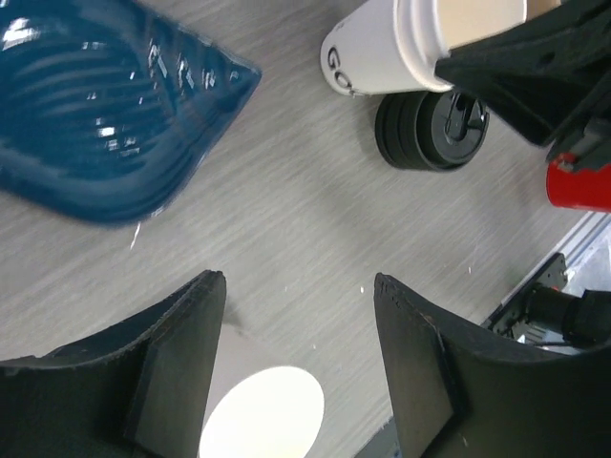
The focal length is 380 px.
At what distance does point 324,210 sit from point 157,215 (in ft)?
0.514

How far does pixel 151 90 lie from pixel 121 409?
0.818 feet

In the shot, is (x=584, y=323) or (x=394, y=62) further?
(x=584, y=323)

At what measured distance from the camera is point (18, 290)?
257 millimetres

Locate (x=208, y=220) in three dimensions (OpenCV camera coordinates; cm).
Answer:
(-8.2, -0.9, 31.6)

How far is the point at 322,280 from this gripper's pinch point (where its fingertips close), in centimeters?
24.1

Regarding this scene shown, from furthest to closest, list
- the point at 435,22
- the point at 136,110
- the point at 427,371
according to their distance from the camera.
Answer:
the point at 136,110 > the point at 435,22 > the point at 427,371

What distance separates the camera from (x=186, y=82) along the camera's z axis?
0.888 feet

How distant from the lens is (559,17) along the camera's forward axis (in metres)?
0.169

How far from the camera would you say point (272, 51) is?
0.318m

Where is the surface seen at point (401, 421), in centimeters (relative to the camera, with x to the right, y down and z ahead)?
(2.8, 5.5, 10.8)

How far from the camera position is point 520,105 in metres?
0.210

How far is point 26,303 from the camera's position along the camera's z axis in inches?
10.26

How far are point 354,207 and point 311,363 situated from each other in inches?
6.75

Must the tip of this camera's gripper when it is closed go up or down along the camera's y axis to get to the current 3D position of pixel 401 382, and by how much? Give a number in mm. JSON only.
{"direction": "down", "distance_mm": 25}

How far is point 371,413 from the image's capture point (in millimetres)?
463

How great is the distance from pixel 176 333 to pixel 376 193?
0.337m

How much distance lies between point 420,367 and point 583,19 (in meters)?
0.166

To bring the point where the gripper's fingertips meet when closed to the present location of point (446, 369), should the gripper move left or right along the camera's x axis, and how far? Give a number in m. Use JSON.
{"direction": "right", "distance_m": 0.031}

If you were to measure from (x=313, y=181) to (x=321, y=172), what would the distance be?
0.012 m

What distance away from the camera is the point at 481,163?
483mm

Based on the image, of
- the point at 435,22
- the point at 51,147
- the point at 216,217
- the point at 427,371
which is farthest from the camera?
the point at 216,217

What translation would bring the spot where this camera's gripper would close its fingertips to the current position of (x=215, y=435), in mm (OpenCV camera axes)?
(-53, 108, 80)

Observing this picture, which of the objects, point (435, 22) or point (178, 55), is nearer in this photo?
point (435, 22)

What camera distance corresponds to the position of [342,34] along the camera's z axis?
11.77 inches

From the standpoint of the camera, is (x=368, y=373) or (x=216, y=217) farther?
(x=368, y=373)

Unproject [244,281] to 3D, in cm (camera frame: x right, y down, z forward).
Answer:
(-5.6, 4.6, 34.3)
